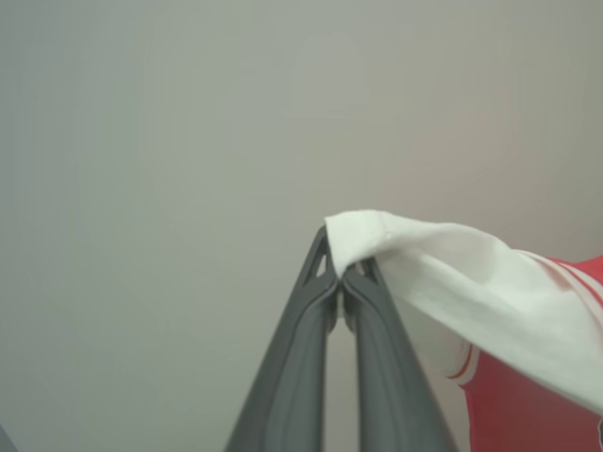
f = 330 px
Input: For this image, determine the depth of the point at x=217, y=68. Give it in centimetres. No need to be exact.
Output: 35cm
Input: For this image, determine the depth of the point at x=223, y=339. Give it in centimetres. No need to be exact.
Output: 40cm
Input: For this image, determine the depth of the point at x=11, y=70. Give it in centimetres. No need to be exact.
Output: 35cm
